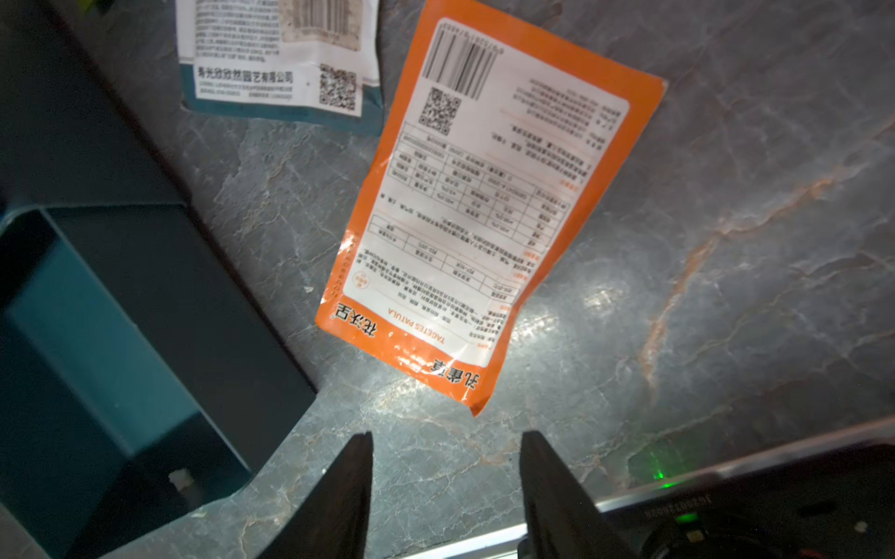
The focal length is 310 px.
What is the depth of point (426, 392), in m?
0.19
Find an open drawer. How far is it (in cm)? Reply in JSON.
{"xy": [97, 339], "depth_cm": 23.1}
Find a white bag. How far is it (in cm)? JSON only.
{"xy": [281, 52], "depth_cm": 14.8}
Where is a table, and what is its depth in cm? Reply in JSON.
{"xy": [726, 242], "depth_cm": 14.4}
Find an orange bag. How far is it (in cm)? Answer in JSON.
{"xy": [484, 203], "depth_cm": 15.9}
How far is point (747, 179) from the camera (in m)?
0.14
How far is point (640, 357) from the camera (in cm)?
16.3
